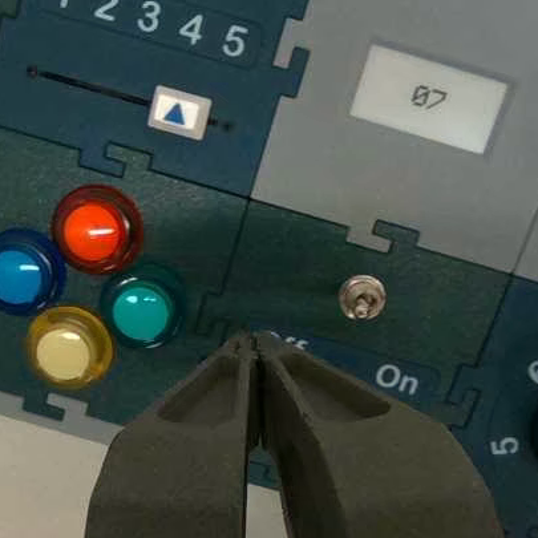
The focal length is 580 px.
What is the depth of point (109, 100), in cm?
20.1
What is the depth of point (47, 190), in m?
0.209
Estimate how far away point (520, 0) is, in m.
0.189
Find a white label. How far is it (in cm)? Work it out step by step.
Position in the image: (439, 102)
Edges: (361, 79), (496, 120)
Size in pixels = √((496 − 361)² + (120 − 79)²) = 141 px
Real size ≈ 4.9 cm
Distance = focal length × real size ÷ size in pixels = 580 × 4.9 ÷ 141 = 20.2 cm
